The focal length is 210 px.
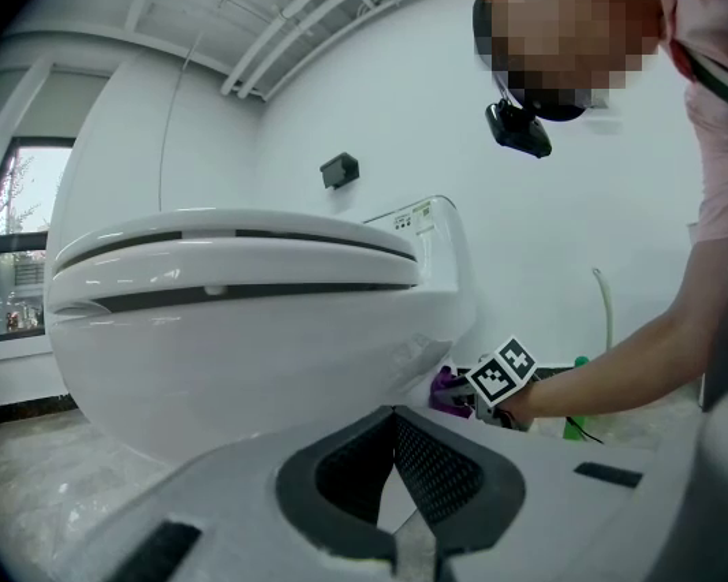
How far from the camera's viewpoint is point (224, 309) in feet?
0.338

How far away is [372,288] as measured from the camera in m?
0.178

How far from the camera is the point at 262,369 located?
11.4cm

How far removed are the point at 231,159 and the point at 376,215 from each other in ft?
6.032

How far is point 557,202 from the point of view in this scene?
1.568 ft

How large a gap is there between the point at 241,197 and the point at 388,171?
1.396m

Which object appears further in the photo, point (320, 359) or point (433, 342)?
point (433, 342)

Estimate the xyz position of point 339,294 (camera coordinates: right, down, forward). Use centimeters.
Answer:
(-1.8, 0.2, 15.1)

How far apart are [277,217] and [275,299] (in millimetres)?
49

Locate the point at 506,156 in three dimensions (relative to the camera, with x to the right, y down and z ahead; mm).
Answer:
(494, -502, 572)

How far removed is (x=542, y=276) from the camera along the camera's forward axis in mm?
519

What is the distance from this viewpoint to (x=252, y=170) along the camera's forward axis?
168.2 centimetres

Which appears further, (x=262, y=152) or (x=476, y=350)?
(x=262, y=152)

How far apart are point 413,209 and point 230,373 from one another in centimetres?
47.6

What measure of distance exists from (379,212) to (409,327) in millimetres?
408

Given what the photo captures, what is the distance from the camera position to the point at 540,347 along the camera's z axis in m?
0.519

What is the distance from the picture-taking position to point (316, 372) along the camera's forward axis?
0.135 meters

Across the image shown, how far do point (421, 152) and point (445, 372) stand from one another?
2.824ft

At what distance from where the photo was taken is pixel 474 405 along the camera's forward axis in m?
0.286

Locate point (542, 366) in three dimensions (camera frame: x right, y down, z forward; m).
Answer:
(0.589, 0.248, 0.506)

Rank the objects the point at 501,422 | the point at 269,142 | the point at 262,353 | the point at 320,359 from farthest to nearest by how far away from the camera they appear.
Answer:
1. the point at 269,142
2. the point at 501,422
3. the point at 320,359
4. the point at 262,353

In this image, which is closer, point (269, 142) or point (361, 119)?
point (361, 119)

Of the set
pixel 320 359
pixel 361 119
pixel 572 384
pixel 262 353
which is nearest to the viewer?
pixel 262 353
